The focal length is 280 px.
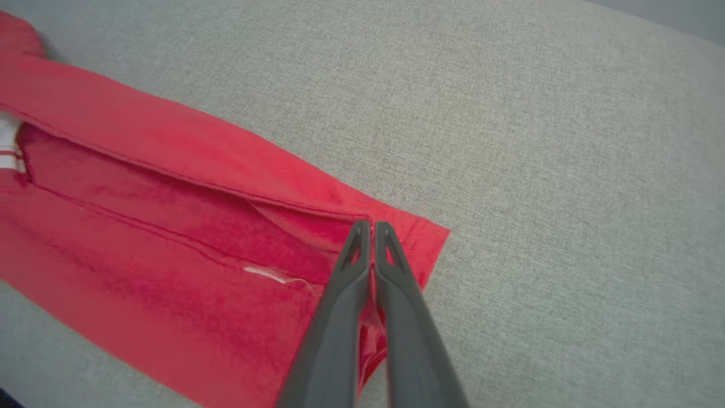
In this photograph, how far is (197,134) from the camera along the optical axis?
0.175 m

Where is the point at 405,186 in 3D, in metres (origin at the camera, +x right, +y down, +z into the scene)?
(0.029, -0.011, 0.177)

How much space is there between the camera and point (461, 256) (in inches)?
6.42

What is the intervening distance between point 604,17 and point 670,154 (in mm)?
150

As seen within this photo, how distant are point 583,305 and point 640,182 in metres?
0.097

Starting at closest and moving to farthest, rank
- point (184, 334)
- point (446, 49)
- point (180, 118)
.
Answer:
point (184, 334) < point (180, 118) < point (446, 49)

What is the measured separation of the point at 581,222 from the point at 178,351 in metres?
0.249

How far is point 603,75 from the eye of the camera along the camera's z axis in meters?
0.210

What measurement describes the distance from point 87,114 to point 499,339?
0.964 feet

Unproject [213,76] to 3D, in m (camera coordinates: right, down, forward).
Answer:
(-0.113, -0.098, 0.211)

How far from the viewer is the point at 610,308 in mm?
153

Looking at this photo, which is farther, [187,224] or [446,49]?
[446,49]

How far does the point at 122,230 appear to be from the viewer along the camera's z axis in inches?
6.78

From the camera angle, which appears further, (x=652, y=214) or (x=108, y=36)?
(x=108, y=36)

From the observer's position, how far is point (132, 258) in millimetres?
167

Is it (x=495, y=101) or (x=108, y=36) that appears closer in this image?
(x=495, y=101)

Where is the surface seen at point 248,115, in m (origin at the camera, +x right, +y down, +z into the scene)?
(-0.080, -0.063, 0.198)

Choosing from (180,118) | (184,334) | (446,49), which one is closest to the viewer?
(184,334)

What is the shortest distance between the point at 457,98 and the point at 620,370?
19.0cm

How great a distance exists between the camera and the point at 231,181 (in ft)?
0.521

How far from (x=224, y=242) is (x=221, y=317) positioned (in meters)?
0.042

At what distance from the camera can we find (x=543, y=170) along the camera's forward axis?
180mm

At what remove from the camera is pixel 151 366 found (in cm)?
15.3
